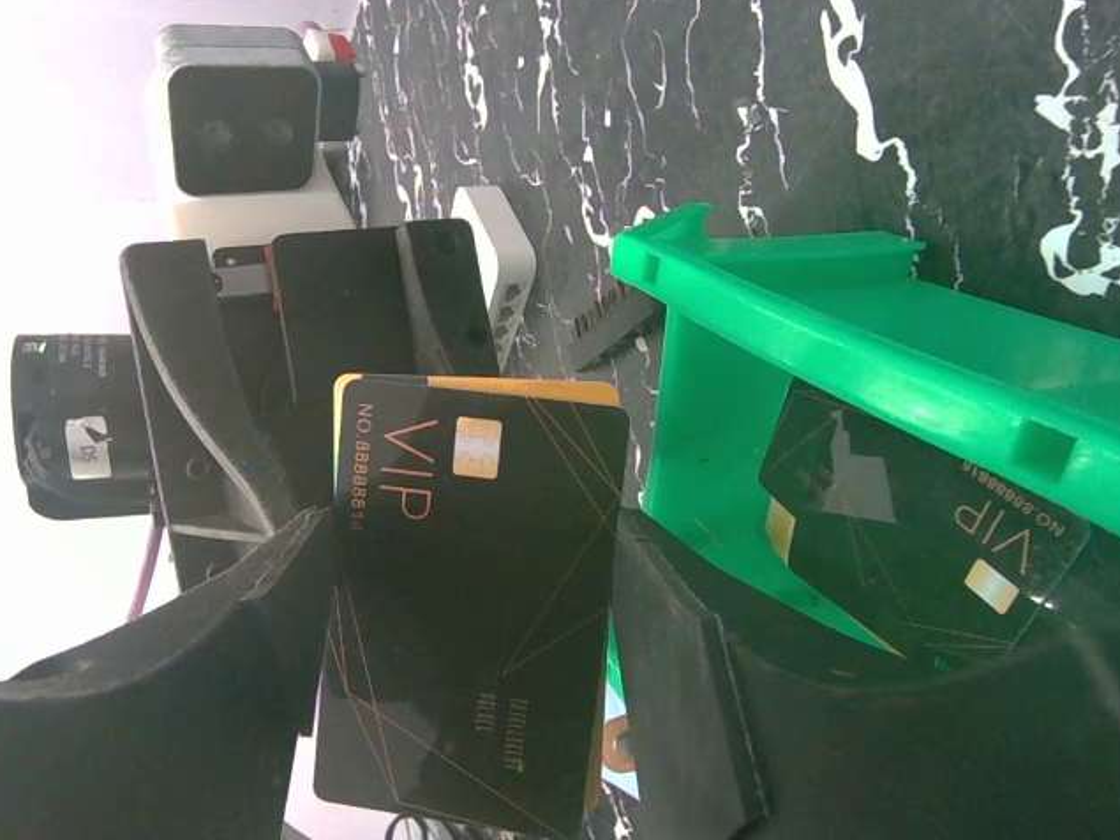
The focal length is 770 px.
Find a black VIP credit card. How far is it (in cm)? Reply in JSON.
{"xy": [932, 547], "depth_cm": 18.9}
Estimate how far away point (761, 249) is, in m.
0.172
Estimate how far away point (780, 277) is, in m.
0.172
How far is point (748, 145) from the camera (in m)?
0.242
